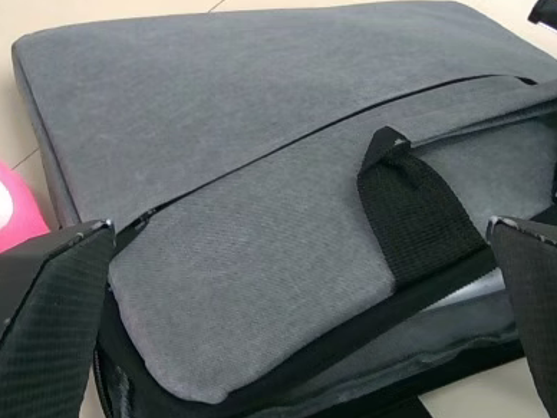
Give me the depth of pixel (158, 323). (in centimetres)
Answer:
19.6
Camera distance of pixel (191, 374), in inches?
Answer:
7.4
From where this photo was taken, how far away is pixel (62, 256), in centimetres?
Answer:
7.8
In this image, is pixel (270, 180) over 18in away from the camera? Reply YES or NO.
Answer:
NO
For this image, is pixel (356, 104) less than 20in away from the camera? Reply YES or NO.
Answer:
YES
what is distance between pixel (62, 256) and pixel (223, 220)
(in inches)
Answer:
5.5
